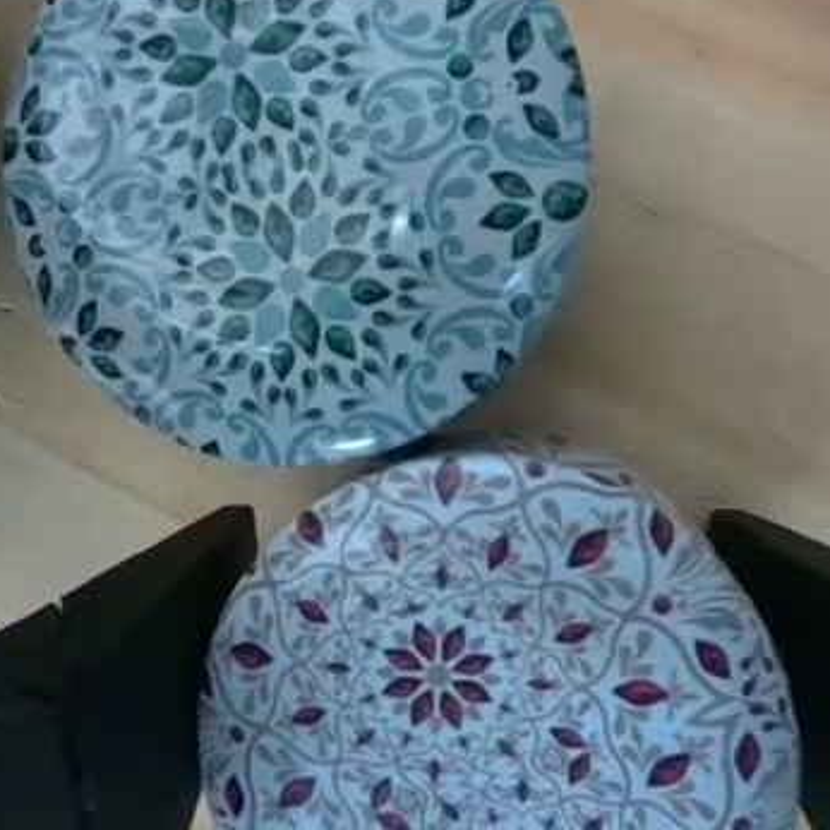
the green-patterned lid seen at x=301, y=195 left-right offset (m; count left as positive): +0.021
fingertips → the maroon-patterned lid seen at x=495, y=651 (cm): 3.5
